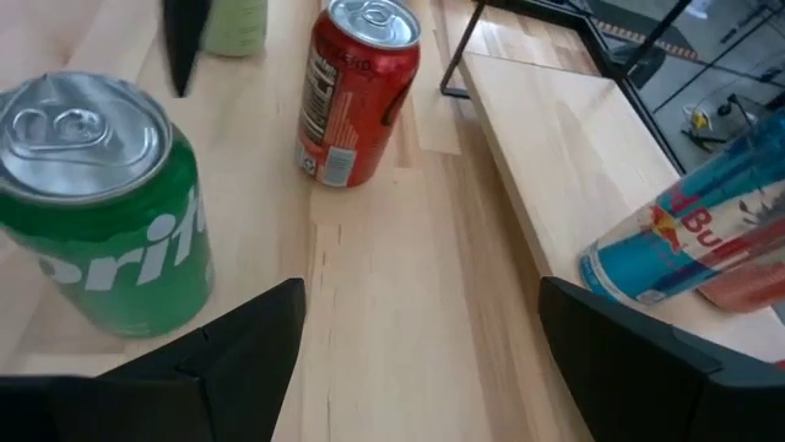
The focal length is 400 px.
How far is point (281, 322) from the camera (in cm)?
8.8
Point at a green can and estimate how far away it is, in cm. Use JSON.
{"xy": [102, 209], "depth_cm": 12.5}
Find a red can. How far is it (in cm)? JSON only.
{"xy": [363, 59], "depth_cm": 21.0}
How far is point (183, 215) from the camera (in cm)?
15.2
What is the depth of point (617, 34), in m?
2.703
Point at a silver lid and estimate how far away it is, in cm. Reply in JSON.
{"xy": [86, 129], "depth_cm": 12.8}
